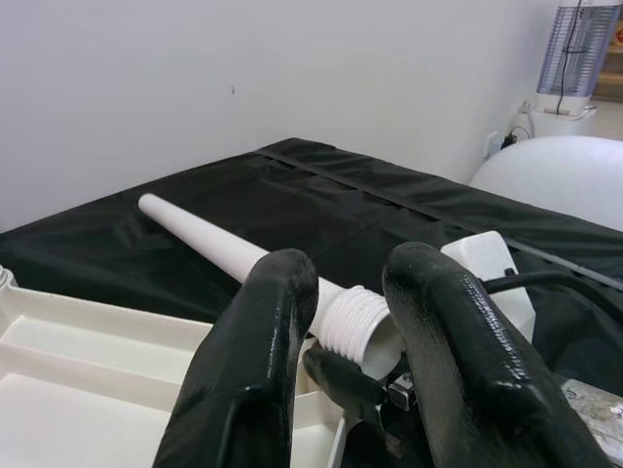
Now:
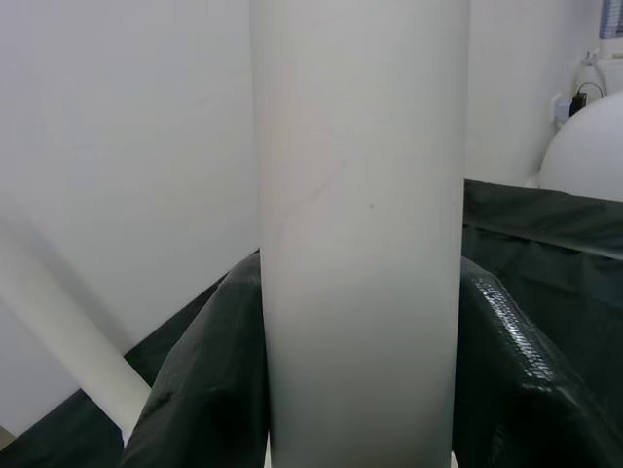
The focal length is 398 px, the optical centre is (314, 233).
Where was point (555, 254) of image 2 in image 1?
[423, 223]
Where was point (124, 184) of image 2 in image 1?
[20, 48]
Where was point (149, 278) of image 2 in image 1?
[30, 152]
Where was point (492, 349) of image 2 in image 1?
on the gripper
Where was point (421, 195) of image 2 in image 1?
out of view
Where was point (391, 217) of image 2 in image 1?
out of view
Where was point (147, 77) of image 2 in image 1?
out of view
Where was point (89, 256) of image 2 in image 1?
out of view
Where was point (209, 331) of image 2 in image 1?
on the gripper
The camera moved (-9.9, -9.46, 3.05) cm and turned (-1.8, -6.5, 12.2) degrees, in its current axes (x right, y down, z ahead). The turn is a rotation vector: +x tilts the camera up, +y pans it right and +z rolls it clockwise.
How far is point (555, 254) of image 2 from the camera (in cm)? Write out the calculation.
In image 1: (423, 223)
Lens distortion: small
Without the rotation = (423, 223) rotated by (1.8, 6.5, -12.2) degrees = (467, 181)
Shift in x = 467 - 555 = -88 px
Pixels from centre = 467 - 314 = 153 px
Depth = (focal length * move right - pixels from centre * move ahead) / shift = (398 * (-9.9) - 153 * 3.05) / (-88) = (-3940.2 - 466.65) / (-88) = -4406.85 / (-88) = 50.1 cm
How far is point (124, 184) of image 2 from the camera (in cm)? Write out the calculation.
In image 1: (20, 48)
Lens distortion: small
Without the rotation = (20, 48) rotated by (1.8, 6.5, -12.2) degrees = (51, 105)
Shift in y = 105 - 184 = -79 px
Pixels from centre = 105 - 233 = -128 px
Depth = (focal length * move down - pixels from centre * move ahead) / shift = (398 * (-9.46) - (-128) * 3.05) / (-79) = (-3765.08 - (-390.4)) / (-79) = -3374.68 / (-79) = 42.7 cm
